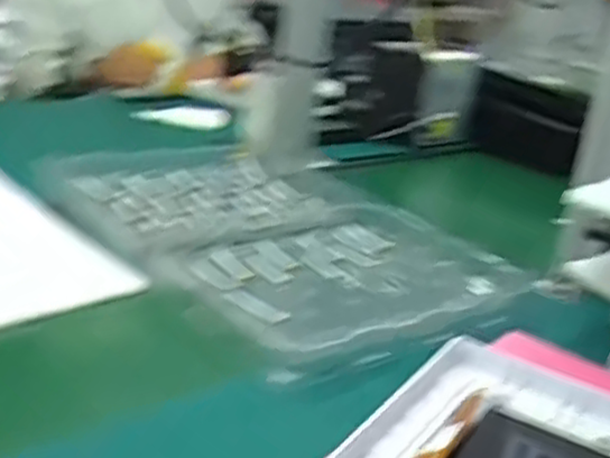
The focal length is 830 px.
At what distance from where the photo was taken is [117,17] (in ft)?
5.159

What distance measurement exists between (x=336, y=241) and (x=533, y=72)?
0.711 metres

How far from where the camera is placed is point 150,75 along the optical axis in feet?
5.351

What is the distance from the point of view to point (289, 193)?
37.71 inches

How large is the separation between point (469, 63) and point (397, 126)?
15.3 centimetres

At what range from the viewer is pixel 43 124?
3.691ft

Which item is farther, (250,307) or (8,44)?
(8,44)

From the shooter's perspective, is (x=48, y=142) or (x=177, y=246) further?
(x=48, y=142)

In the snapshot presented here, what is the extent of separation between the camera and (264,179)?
1.005m

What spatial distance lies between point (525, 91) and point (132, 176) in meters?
0.746

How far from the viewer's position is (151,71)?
1.633 m

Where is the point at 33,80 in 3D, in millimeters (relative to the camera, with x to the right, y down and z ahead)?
(-505, -276, 1537)

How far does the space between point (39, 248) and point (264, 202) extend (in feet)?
0.893

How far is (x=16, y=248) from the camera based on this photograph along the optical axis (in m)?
0.745

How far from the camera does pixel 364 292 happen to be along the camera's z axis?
74.7 centimetres

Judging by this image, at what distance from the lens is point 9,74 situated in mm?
1290

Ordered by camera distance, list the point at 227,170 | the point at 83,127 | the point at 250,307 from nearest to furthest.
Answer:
1. the point at 250,307
2. the point at 227,170
3. the point at 83,127

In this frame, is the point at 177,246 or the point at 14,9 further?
the point at 14,9

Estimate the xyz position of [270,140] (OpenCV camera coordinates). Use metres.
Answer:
(-0.047, -0.120, 1.128)

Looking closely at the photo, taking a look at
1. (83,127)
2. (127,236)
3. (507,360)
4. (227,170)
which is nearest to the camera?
(507,360)

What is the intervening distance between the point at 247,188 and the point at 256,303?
31.2 cm

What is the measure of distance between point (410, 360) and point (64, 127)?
0.695 metres

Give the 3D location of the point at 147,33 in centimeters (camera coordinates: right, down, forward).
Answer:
(-29.6, -36.7, 155.3)
